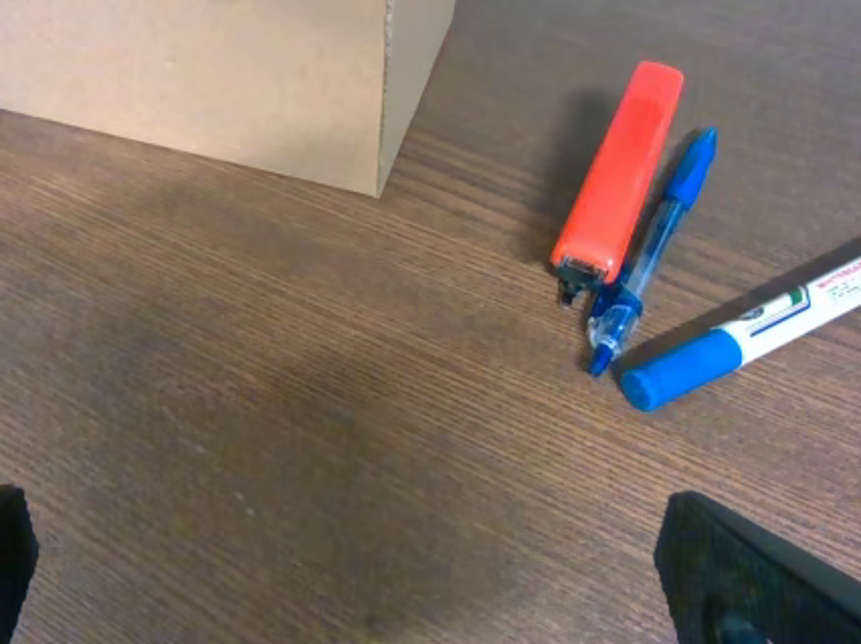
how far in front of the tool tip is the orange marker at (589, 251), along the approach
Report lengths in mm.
134 millimeters
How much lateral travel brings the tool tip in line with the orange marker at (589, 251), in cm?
8.1 centimeters to the right
